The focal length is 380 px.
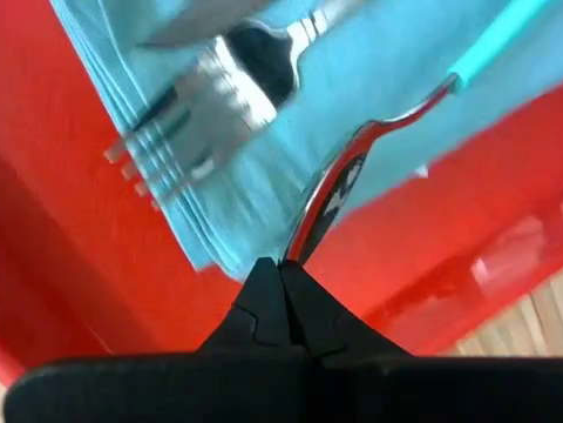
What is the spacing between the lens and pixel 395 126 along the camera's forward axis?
137mm

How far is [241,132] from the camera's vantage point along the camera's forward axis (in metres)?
0.125

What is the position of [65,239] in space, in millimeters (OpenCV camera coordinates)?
(-73, 9, 122)

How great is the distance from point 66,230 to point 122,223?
0.018 metres

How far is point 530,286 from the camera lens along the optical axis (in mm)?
160

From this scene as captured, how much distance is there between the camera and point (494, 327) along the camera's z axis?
19.3 cm

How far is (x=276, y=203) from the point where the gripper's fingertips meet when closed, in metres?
0.032

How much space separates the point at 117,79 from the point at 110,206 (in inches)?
1.62

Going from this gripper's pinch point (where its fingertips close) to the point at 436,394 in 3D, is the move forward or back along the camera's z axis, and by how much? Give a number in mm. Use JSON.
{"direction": "back", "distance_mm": 73}

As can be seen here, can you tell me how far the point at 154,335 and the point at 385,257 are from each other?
0.097 m

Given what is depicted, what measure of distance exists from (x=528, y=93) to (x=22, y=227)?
190 mm

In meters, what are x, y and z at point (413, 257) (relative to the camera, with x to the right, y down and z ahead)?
(0.055, 0.020, 0.164)

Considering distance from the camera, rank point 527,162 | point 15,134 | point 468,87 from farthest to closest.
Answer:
point 527,162, point 468,87, point 15,134

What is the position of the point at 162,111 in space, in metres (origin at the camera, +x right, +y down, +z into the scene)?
(-0.037, -0.031, 0.117)

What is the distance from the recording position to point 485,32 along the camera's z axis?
0.470ft

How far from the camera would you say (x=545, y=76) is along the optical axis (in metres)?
0.154

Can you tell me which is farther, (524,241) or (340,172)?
(524,241)

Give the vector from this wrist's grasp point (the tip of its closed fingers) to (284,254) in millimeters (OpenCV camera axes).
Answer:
(-1, -5, 21)

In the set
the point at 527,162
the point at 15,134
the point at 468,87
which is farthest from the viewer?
the point at 527,162

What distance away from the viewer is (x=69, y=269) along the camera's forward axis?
0.125 meters

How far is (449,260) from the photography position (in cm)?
17.0

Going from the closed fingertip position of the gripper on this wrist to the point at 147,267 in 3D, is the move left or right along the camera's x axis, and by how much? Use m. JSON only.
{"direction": "left", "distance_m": 0.050}

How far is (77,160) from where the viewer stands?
0.386 ft

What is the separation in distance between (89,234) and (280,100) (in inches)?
3.10

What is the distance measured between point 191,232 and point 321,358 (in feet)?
0.252
